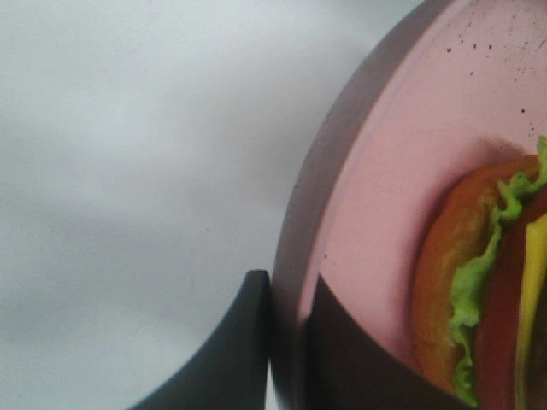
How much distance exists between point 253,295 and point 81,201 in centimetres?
14.1

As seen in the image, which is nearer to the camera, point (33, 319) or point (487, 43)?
point (487, 43)

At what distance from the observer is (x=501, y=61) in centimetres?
14.2

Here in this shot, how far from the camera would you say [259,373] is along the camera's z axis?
7.0 cm

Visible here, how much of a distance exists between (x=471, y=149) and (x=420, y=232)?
0.03m

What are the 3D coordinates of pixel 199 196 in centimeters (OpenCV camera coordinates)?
(-4.2, 0.4, 24.1)

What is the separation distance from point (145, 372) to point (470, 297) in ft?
0.69

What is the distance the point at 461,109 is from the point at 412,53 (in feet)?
0.23

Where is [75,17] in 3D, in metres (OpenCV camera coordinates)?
(-0.081, -0.071, 0.177)

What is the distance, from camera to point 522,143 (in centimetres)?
16.1

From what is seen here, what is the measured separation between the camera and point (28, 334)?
0.727 feet

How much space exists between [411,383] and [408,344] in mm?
95

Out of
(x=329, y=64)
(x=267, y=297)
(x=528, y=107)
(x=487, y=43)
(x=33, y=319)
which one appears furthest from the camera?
(x=329, y=64)

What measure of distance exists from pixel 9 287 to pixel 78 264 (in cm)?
3.1

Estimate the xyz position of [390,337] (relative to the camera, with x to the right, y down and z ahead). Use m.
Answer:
(0.041, 0.052, 0.151)

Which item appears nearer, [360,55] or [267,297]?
[267,297]

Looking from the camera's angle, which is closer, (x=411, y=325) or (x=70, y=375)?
(x=411, y=325)

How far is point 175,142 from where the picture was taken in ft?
0.72

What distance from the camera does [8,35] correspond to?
168mm

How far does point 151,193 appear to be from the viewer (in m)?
0.23

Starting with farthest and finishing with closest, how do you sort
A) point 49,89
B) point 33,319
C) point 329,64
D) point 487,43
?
point 329,64 → point 33,319 → point 49,89 → point 487,43

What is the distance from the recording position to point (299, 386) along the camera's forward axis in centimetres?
8.9

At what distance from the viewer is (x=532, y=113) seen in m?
0.16
